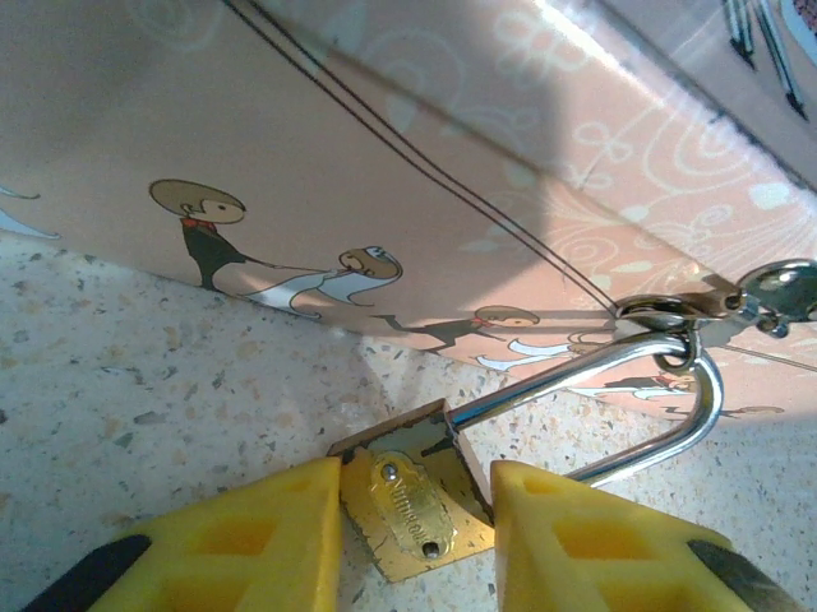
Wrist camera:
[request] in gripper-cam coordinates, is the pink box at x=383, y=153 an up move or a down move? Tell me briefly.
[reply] Up, in the camera frame.
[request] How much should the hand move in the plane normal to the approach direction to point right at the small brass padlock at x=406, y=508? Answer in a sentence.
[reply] The offset is 2 millimeters to the left and 5 millimeters down.
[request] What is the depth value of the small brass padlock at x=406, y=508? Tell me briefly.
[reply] Looks like 95 millimeters.
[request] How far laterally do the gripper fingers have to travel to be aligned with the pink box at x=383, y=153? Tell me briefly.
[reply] 4 millimeters to the left, more or less.
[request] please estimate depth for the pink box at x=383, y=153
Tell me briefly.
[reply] Depth: 56 millimeters.
